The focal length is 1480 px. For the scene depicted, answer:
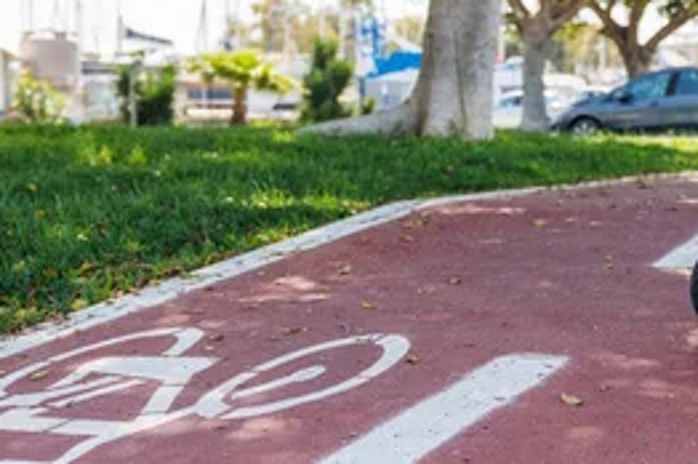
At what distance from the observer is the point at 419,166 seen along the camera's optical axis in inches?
460

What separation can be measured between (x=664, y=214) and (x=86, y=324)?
433 cm

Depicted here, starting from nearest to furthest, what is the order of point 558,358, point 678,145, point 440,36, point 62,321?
point 558,358
point 62,321
point 440,36
point 678,145

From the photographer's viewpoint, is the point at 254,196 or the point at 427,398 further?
the point at 254,196

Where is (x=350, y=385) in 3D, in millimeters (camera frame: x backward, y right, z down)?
(-5385, 6, 553)

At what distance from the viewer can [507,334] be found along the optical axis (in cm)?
603

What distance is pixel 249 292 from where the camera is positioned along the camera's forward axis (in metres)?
7.21

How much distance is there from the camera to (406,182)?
1090cm

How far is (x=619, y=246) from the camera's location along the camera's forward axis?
814cm

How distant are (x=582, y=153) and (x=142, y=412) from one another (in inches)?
372

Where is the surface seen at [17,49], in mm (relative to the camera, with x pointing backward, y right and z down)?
(-49848, -10701, -5930)

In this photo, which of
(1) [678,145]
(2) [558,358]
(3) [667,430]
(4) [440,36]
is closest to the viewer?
(3) [667,430]

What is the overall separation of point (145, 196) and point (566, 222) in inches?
103

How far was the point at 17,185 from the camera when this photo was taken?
385 inches

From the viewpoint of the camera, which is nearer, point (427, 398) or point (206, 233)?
point (427, 398)

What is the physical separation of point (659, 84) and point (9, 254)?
75.2 ft

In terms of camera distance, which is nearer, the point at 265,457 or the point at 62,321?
the point at 265,457

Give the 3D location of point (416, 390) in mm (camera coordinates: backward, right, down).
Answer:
(-5241, 240, 559)

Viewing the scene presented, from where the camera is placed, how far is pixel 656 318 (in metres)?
6.16

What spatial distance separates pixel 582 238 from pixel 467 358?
9.81 ft

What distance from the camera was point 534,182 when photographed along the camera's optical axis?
1174 cm

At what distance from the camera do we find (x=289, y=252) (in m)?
8.16

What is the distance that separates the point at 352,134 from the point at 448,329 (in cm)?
918
